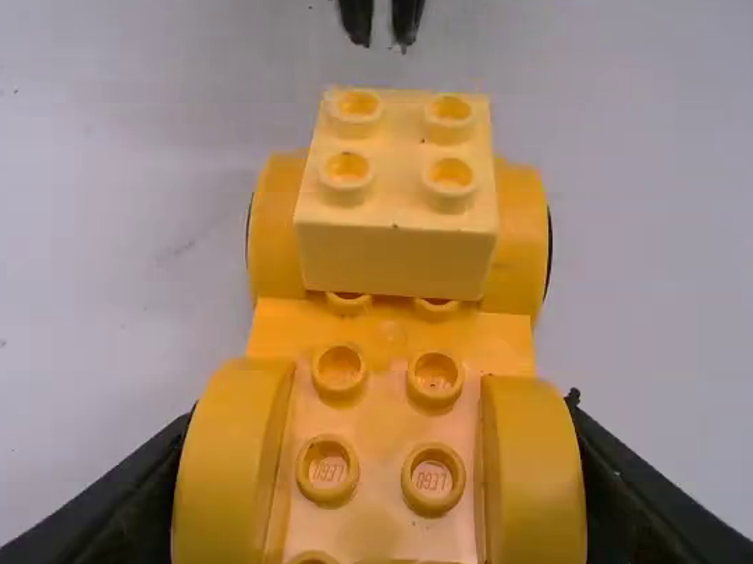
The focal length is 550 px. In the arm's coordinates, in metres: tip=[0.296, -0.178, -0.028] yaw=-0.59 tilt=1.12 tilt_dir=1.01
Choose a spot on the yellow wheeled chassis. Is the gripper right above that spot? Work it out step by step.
Yellow wheeled chassis: at (238, 472)
Spot straight below the gripper: (378, 439)
Gap right in the image ≈ -0.018 m
Gap up in the image ≈ -0.011 m
Image right, in the arm's axes = (cos(yaw), sin(yaw)) = (cos(-0.59), sin(-0.59)) = (0.831, -0.556)
Image up, in the arm's axes = (-sin(yaw), cos(yaw)) = (0.556, 0.831)
Move = gap right × image right + gap up × image up = -0.018 × (0.831, -0.556) + (-0.011) × (0.556, 0.831) = (-0.021, 0.001) m
Target = tip + move = (0.296, -0.178) + (-0.021, 0.001) = (0.275, -0.177) m
Distance to move = √((-0.021)² + 0.001²) = 0.021 m
Lined up (within 0.02 m)? 0.021 ≥ 0.02, so no
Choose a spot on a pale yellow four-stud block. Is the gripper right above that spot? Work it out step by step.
Pale yellow four-stud block: at (397, 262)
Spot straight below the gripper: (378, 439)
Gap right in the image ≈ 0.005 m
Gap up in the image ≈ 0.021 m
Image right, in the arm's axes = (cos(yaw), sin(yaw)) = (cos(-0.59), sin(-0.59)) = (0.831, -0.556)
Image up, in the arm's axes = (-sin(yaw), cos(yaw)) = (0.556, 0.831)
Move = gap right × image right + gap up × image up = 0.005 × (0.831, -0.556) + 0.021 × (0.556, 0.831) = (0.016, 0.015) m
Target = tip + move = (0.296, -0.178) + (0.016, 0.015) = (0.312, -0.163) m
Distance to move = √(0.016² + 0.015²) = 0.022 m
Lined up (within 0.02 m)? 0.022 ≥ 0.02, so no
